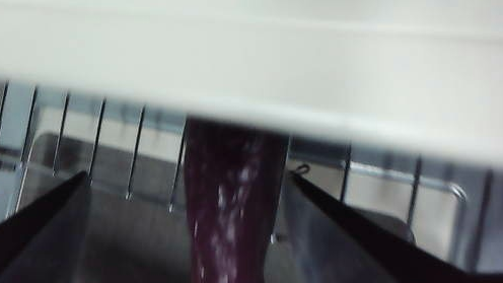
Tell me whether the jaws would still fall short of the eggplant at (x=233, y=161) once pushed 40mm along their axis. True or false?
False.
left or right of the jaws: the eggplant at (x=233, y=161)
right
